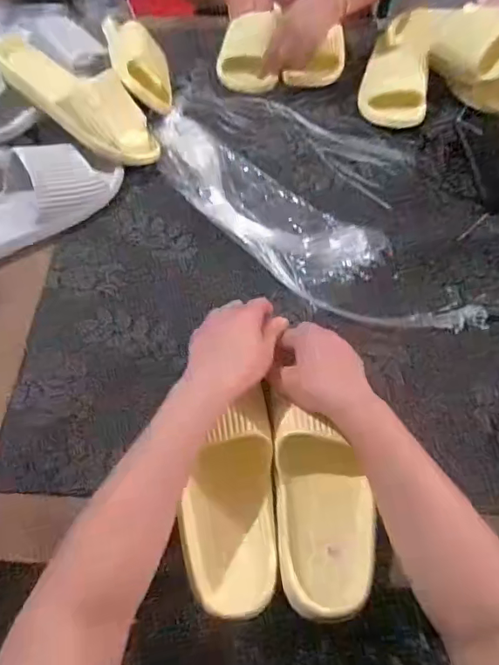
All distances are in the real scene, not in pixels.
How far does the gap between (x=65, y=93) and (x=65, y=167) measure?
0.09m

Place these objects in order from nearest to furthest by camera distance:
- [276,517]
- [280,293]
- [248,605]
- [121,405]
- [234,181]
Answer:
[248,605], [276,517], [121,405], [280,293], [234,181]

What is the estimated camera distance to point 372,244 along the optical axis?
0.65 metres

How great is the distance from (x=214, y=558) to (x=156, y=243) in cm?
40.7

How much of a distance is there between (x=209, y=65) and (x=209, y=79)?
0.143 feet

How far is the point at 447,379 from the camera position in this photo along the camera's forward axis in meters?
0.56

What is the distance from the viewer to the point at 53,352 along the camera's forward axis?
1.851 feet

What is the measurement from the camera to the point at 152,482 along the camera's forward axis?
399mm

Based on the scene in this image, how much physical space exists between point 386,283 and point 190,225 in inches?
10.56

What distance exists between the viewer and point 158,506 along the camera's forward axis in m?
0.40

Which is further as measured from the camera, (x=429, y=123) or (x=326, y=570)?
(x=429, y=123)

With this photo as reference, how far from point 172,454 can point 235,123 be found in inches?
22.79

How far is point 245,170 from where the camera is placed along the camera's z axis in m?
0.72

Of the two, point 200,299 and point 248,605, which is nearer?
point 248,605

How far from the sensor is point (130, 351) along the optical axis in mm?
571

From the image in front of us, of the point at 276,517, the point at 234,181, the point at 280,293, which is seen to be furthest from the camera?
the point at 234,181

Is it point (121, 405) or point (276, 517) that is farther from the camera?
point (121, 405)

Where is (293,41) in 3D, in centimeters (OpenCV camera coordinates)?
(6.9, -46.4, 81.4)

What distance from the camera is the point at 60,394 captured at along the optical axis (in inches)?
20.97

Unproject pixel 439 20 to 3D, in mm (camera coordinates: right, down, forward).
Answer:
(308, -508, 847)

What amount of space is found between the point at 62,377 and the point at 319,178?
18.18 inches

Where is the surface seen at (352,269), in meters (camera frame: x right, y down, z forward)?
(0.128, -0.079, 0.633)

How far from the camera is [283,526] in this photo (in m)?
0.45
